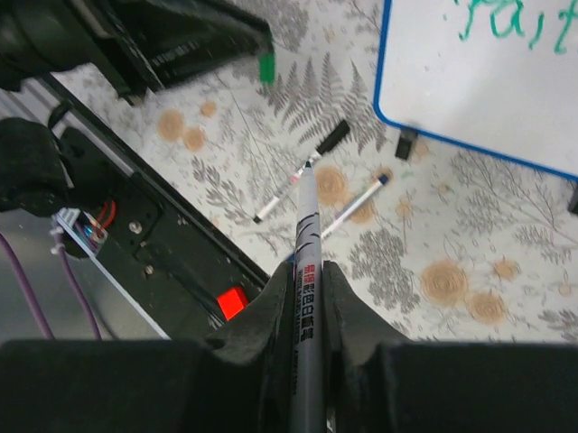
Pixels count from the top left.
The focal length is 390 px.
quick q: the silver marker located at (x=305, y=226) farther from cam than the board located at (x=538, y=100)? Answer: No.
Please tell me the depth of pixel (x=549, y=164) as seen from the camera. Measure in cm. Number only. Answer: 30.2
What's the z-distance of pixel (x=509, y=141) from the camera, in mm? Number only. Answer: 307
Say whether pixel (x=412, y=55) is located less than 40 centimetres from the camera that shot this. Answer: Yes.
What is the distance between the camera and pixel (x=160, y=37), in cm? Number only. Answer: 25.1
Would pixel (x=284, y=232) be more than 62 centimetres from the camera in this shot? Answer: No.
